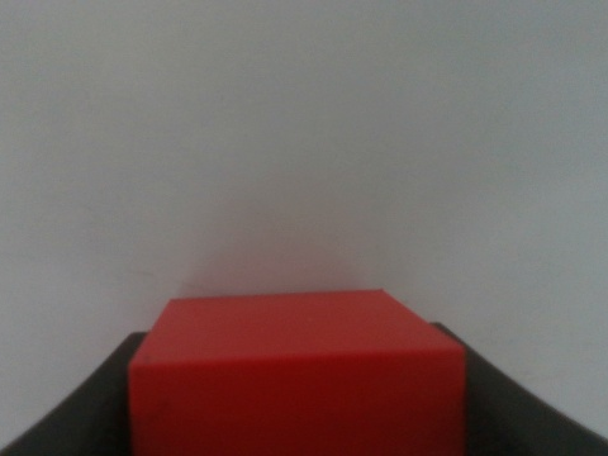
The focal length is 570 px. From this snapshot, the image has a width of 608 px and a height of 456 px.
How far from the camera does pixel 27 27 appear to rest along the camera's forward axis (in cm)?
12.3

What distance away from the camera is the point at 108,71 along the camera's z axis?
12.7 cm

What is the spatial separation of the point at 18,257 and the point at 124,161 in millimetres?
32

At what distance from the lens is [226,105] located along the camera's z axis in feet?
0.431

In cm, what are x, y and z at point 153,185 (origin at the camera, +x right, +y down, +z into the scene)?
(-3.4, -1.0, 13.0)

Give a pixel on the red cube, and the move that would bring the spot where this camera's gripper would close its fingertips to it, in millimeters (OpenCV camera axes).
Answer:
[295, 373], offset (1, -9, -30)

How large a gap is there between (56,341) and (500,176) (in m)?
0.111

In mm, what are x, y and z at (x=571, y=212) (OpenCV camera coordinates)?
(66, -4, 146)

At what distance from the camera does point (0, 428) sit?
12.7 centimetres

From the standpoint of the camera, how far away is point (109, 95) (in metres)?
0.127

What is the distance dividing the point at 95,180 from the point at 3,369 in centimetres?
4.7

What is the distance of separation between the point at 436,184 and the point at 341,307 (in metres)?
0.040

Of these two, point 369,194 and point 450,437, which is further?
point 369,194

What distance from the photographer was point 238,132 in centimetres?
13.2

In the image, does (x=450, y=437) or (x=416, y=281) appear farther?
(x=416, y=281)

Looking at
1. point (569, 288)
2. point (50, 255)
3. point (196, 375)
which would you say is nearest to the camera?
point (196, 375)

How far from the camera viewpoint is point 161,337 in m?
0.100

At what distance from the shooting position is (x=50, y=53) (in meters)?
0.124
